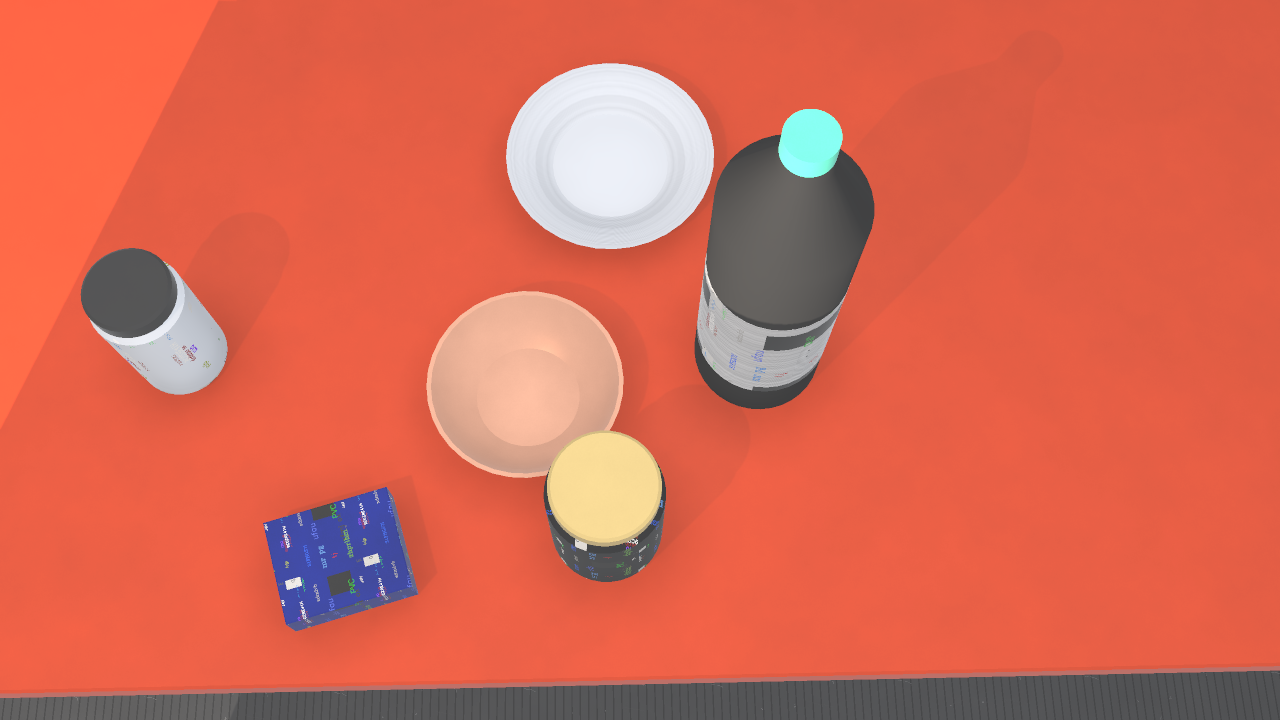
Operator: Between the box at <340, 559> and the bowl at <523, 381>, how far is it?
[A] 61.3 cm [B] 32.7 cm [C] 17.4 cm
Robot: C
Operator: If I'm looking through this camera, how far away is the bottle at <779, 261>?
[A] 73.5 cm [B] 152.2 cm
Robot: A
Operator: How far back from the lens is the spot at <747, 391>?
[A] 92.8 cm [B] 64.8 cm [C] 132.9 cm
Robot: A
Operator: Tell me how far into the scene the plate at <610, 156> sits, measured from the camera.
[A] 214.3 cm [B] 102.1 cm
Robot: B
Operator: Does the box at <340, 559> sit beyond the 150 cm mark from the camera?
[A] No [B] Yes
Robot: A
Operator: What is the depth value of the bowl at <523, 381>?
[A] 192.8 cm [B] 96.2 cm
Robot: B
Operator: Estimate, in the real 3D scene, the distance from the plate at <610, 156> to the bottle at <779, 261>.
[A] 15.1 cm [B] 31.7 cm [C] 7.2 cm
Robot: B
